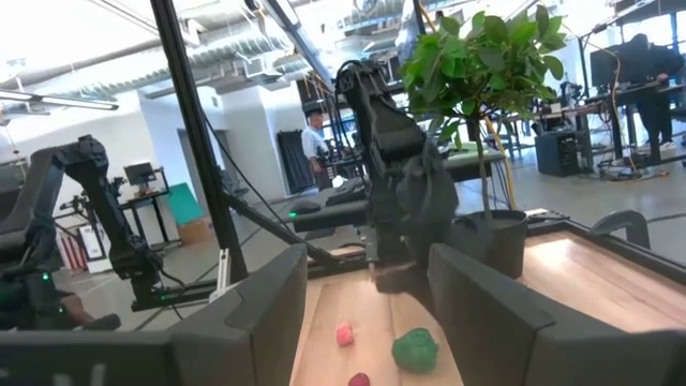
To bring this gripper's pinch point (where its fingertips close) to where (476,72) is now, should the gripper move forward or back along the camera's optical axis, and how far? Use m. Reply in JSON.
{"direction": "forward", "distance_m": 0.380}

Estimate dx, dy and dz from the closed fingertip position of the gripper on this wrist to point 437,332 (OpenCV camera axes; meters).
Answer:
(0.126, 0.174, 0.374)

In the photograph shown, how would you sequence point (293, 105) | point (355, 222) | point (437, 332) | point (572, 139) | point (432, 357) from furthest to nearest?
point (293, 105)
point (572, 139)
point (355, 222)
point (437, 332)
point (432, 357)

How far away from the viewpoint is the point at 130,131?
492.2 centimetres

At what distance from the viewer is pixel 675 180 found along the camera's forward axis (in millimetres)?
3312

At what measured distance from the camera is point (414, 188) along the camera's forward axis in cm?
39.5

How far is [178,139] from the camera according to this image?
532.6 cm

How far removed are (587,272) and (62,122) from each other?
6113 millimetres

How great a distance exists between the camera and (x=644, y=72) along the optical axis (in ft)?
12.194

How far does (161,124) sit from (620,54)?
5863 mm

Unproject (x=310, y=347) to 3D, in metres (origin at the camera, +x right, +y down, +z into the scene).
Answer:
(-0.044, 0.228, 0.518)

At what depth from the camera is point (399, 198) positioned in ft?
1.334

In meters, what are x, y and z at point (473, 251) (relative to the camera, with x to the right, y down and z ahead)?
(0.166, 0.070, 0.430)

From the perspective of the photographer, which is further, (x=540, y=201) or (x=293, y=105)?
(x=293, y=105)

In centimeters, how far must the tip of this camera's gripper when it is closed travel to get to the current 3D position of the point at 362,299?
55.4

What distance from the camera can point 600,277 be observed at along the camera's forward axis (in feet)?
1.723

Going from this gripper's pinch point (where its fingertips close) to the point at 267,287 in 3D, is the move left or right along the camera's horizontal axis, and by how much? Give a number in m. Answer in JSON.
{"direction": "left", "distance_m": 0.026}

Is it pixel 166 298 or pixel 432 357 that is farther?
pixel 166 298

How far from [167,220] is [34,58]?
247.7cm

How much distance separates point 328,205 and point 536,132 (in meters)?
4.374

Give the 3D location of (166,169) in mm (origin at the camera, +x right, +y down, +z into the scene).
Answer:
(-2556, -373, 5107)

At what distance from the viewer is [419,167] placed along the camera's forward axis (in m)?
0.402

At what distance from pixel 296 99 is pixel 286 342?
5.600 metres

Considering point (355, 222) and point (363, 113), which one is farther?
point (355, 222)

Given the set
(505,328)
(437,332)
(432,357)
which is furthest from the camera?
(437,332)

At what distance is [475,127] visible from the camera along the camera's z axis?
1.756ft

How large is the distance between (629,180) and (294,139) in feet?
13.108
